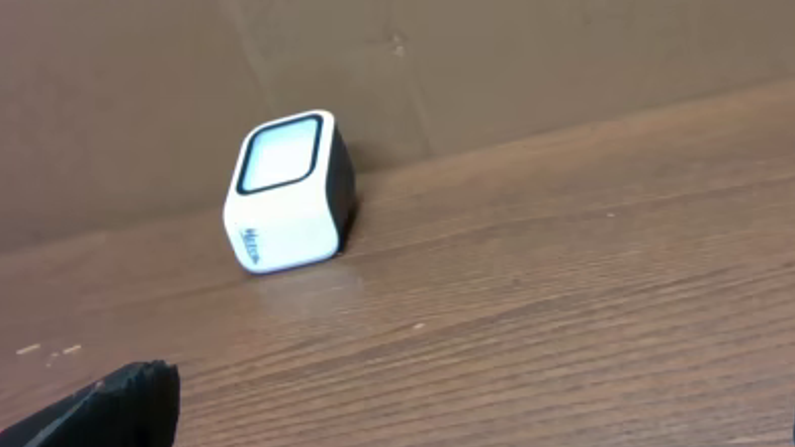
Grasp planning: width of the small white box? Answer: About 0.111 m.
